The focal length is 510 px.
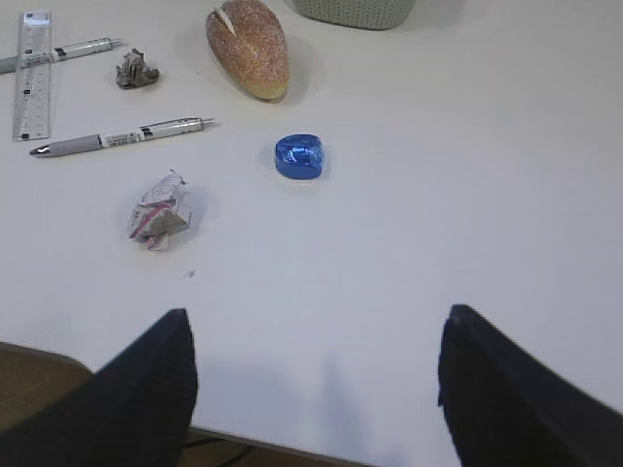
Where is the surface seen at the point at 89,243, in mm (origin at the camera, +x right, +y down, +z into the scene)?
(-162, 7, 376)

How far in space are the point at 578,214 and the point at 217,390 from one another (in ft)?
0.997

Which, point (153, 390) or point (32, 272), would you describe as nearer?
point (153, 390)

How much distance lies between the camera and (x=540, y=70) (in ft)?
1.628

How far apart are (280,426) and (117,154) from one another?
0.256 meters

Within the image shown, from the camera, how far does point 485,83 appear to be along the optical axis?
19.05 inches

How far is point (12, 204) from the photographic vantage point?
0.393m

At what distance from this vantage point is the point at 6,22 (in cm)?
51.6

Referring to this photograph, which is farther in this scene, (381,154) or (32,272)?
(381,154)

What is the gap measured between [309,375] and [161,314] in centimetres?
10.8

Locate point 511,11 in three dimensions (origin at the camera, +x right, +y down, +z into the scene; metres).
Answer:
(0.220, -0.244, 0.549)

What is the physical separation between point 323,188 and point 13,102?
0.287 metres

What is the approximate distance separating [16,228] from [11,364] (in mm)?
98

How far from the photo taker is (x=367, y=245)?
38.1 cm

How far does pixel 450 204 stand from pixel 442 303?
8.9 centimetres

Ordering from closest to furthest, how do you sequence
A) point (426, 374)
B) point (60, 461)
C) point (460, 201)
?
1. point (60, 461)
2. point (426, 374)
3. point (460, 201)

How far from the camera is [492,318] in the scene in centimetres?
35.2

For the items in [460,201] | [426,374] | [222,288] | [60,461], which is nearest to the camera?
[60,461]

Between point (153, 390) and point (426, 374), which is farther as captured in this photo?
point (426, 374)

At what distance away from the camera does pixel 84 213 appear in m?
0.390

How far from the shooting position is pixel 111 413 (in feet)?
0.254

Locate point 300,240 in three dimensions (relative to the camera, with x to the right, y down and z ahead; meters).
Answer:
(-0.009, 0.005, 0.383)

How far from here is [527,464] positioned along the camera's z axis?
0.078 meters
